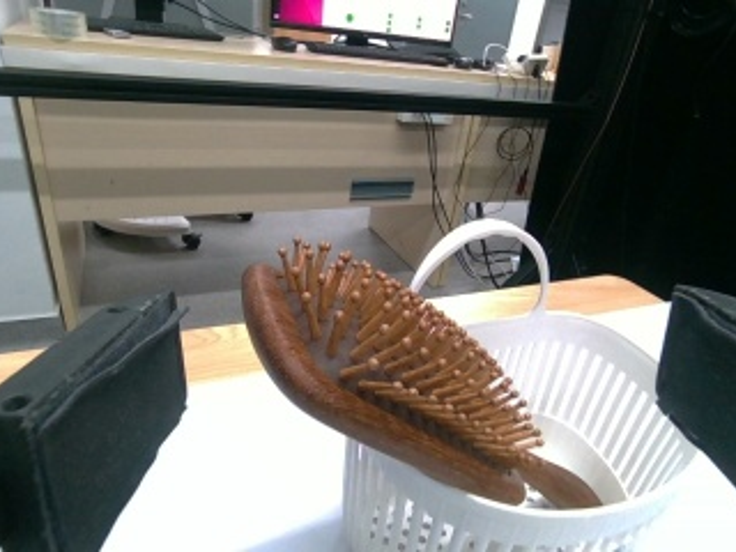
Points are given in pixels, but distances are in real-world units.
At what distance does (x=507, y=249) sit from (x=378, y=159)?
0.714 m

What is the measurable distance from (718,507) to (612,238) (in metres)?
1.298

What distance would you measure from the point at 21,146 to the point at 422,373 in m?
1.265

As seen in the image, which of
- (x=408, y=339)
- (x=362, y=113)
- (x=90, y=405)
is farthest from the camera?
(x=362, y=113)

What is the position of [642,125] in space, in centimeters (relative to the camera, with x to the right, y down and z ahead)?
(72.8, -40.0, 131.3)

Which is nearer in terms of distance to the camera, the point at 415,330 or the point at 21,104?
the point at 415,330

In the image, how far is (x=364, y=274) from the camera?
0.546ft

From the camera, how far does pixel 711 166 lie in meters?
1.275

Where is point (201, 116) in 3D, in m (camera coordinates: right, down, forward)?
(-0.416, -0.399, 1.242)

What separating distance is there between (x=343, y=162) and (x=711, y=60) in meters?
0.982

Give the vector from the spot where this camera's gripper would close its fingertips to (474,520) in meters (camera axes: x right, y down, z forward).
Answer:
(0.028, 0.078, 0.061)

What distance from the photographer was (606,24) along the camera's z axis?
1235mm

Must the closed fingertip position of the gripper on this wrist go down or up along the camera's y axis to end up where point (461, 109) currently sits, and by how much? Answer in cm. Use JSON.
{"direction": "up", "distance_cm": 39.8}

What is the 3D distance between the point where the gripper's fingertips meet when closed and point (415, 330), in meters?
0.046

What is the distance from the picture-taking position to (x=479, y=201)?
1709mm

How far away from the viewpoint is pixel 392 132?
146.3 centimetres

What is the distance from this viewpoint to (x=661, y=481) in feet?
0.753

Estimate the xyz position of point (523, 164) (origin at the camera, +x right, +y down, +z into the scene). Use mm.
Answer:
(528, -380, 1696)

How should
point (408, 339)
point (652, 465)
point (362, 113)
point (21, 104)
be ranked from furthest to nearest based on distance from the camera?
1. point (362, 113)
2. point (21, 104)
3. point (652, 465)
4. point (408, 339)

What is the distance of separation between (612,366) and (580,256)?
1.295 metres

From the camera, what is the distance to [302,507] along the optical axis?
0.882ft

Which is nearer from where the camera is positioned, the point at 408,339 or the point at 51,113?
the point at 408,339

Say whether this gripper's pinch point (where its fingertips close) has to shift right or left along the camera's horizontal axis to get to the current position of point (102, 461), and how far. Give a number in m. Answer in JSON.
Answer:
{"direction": "left", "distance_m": 0.045}

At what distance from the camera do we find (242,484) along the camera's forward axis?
0.277m

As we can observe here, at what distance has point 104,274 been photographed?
163.5 centimetres

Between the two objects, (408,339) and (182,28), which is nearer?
(408,339)

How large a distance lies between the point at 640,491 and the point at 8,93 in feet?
3.261
